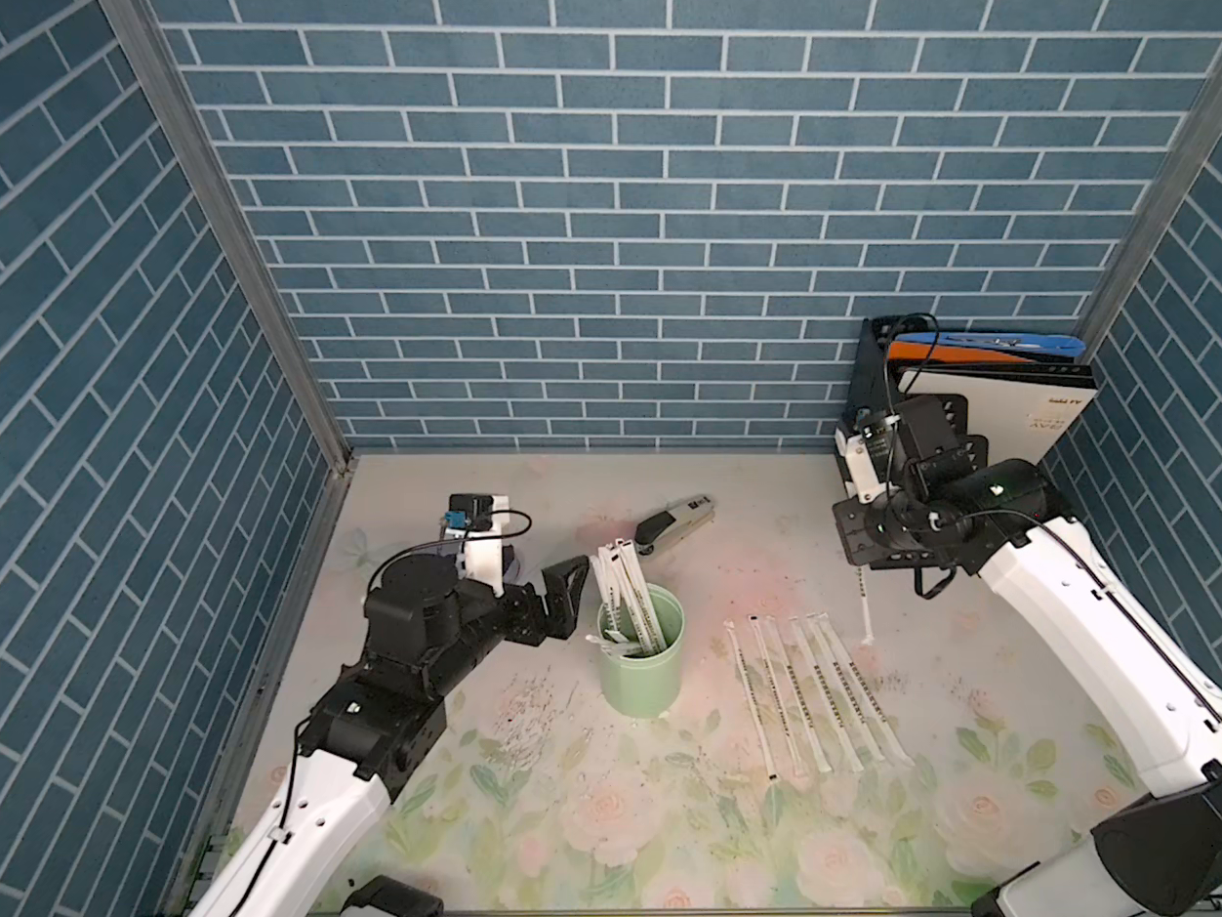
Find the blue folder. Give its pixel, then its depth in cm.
(1033, 348), 97.1 cm
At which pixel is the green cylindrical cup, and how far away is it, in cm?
(646, 685), 87.4 cm
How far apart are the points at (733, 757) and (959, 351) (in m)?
0.627
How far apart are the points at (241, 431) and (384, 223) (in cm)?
34.4
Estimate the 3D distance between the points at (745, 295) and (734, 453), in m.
0.308
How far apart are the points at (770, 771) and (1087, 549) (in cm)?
51.1
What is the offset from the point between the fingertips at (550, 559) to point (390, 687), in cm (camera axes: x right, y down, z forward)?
-10.0, 9.0, -18.0
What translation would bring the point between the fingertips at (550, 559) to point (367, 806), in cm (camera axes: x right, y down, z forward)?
-9.1, 15.6, -24.6
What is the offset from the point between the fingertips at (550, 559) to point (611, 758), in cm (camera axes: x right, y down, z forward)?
5.3, 25.9, 15.8
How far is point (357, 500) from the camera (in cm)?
118.5
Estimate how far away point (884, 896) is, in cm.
80.0
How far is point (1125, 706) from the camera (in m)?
0.458
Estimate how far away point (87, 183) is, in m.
0.721
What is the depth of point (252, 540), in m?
1.015
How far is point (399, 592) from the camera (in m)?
0.537
